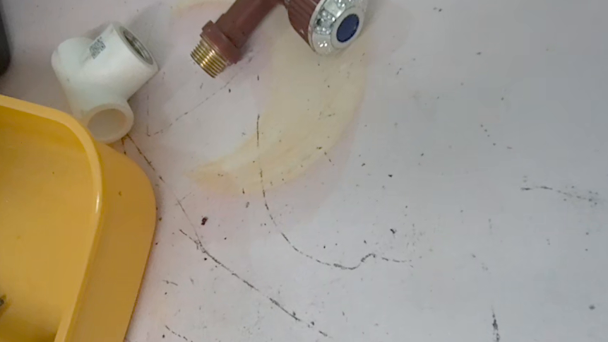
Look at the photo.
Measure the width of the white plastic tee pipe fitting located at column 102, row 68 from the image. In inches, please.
2.3 in
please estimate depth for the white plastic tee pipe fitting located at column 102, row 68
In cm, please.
28.9 cm
